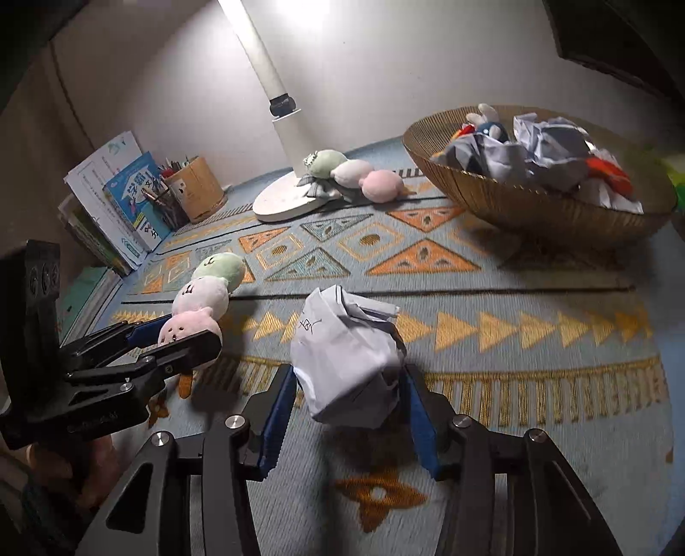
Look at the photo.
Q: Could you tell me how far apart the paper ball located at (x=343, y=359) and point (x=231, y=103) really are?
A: Roughly 48.8 centimeters in a straight line.
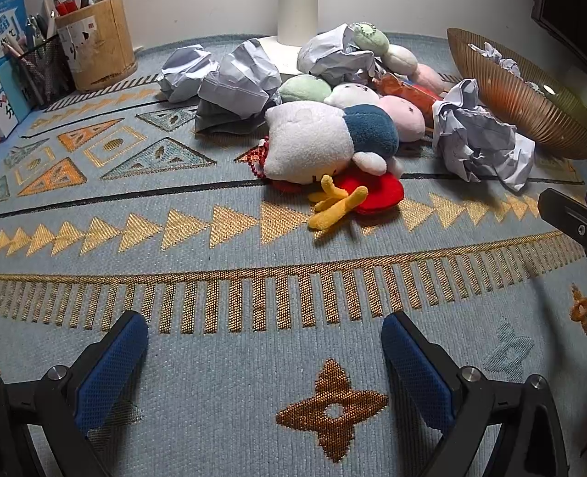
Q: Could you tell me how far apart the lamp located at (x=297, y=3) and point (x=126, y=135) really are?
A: Roughly 23.4 centimeters in a straight line.
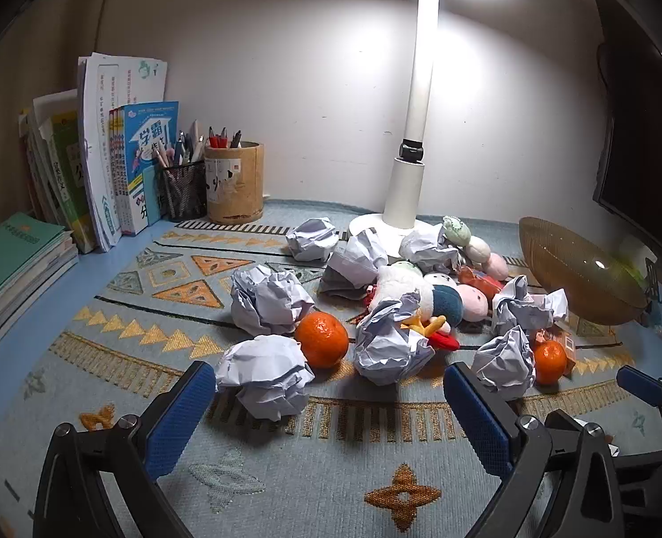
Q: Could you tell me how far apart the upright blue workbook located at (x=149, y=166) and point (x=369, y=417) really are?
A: Roughly 46.1 centimeters in a straight line.
